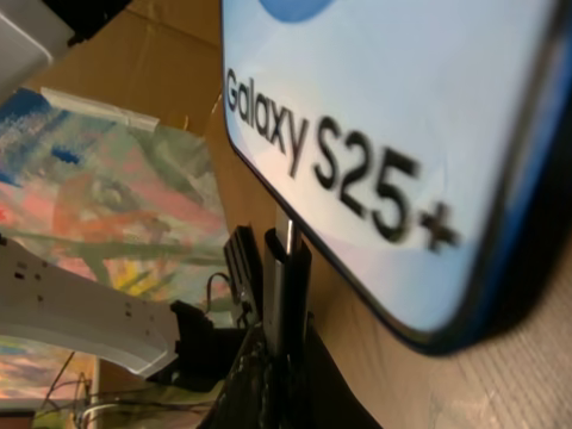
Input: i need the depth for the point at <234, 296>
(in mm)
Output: Somewhere near 574 millimeters.
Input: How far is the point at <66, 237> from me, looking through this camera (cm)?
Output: 105.0 centimeters from the camera.
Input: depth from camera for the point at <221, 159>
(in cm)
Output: 78.2 centimeters, roughly.
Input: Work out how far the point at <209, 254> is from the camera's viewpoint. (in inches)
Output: About 49.9 inches from the camera.
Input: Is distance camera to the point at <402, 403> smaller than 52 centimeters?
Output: yep
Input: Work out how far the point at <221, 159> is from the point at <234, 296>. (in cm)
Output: Just about 31.8 centimeters.
